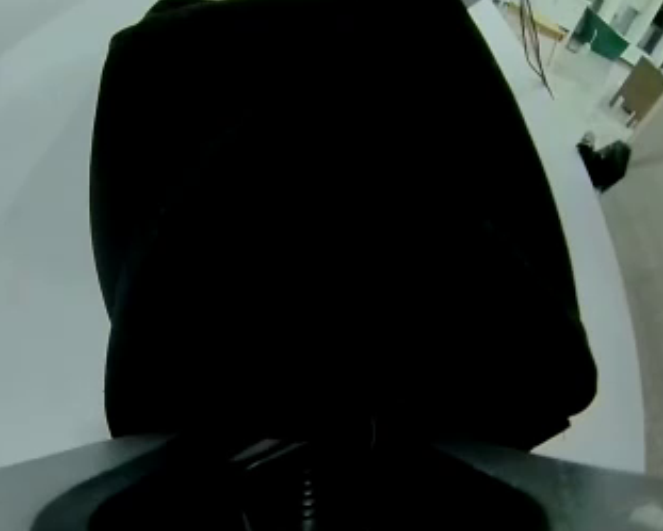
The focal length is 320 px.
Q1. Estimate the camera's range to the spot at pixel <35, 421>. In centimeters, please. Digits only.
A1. 8.9

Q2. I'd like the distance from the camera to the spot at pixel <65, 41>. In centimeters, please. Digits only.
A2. 23.2

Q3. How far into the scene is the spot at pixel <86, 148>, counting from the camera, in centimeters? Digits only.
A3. 16.0

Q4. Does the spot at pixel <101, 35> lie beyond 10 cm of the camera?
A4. Yes

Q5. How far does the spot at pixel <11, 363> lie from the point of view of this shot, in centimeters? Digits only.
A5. 9.7

